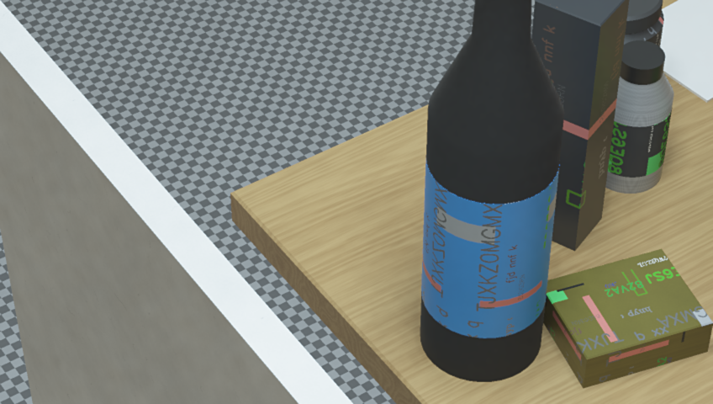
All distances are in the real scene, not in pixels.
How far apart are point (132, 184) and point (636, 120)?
1.334 ft

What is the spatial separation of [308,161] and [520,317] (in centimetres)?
24.0

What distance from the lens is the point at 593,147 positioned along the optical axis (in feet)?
3.798

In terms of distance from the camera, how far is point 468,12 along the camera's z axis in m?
2.925

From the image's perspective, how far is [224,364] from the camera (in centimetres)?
89.3

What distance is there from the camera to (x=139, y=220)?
916mm

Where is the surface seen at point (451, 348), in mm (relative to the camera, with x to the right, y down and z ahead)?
(58, 88, 1116)

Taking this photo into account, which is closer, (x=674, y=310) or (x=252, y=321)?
(x=252, y=321)

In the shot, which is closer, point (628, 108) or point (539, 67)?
point (539, 67)

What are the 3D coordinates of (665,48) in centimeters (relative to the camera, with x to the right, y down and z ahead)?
(22.8, -11.3, 136.1)

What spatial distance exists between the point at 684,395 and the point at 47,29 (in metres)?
1.939

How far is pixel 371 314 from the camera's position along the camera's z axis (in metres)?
1.170

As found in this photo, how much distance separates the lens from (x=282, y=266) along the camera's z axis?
1.225 m

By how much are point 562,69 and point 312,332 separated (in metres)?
1.345

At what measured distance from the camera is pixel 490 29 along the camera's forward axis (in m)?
0.972

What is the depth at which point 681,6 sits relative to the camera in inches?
55.01

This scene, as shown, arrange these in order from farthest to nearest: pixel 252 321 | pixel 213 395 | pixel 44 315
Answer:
pixel 44 315 → pixel 213 395 → pixel 252 321

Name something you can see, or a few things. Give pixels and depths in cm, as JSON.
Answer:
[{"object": "box", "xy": [625, 318], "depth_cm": 112.9}]
